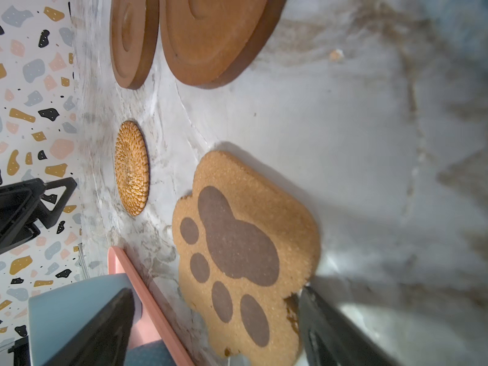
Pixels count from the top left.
Q: How far do I need to slide sideways to line up with the paw-shaped coaster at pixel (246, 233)?
A: right by 1.6 cm
Q: Question for the scene: gripper goes 6 cm ahead in its facing direction — is the paw-shaped coaster still beyond it?
A: no
